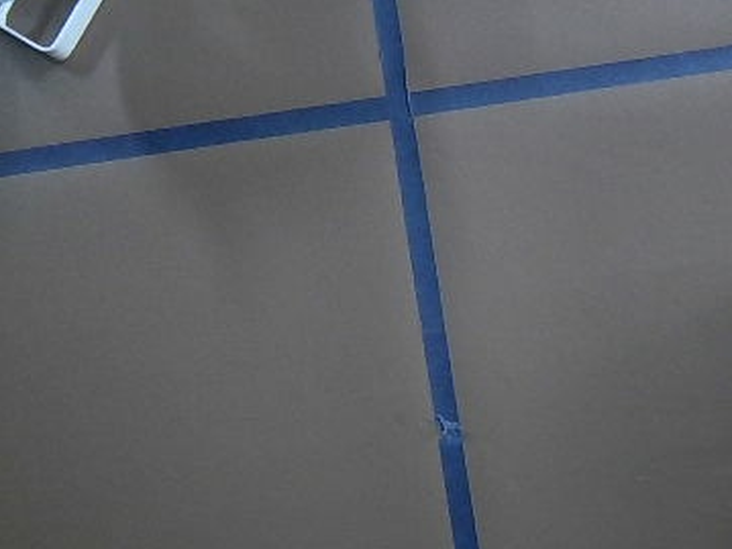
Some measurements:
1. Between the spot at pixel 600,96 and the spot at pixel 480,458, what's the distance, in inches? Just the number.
6.1
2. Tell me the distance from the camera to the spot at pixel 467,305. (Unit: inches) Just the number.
15.1
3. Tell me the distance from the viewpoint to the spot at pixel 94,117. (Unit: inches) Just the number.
15.6
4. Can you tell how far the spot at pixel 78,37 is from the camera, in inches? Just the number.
15.6
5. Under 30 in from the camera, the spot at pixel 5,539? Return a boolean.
True
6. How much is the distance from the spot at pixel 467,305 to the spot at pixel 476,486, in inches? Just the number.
2.9
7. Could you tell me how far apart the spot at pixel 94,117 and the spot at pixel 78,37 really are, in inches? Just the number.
1.3
